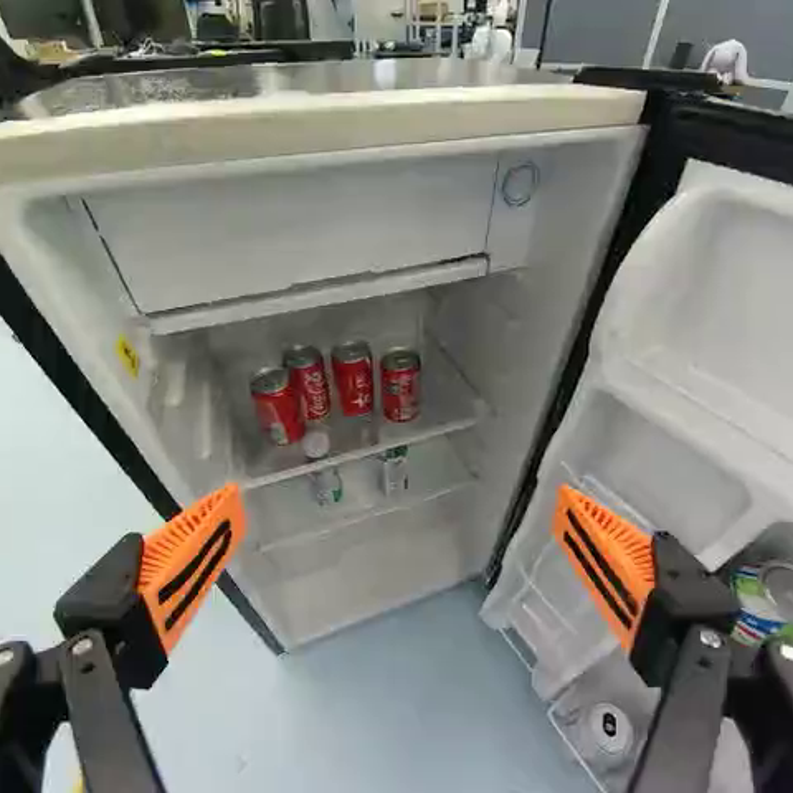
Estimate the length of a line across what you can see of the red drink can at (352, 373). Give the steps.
Real size ~ 11.1 cm
Edge pixels: (352, 341), (352, 415)
Apparent size = 415 - 341 = 74 px
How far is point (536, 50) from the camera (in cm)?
241.1
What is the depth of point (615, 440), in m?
0.36
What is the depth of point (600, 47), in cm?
238.3
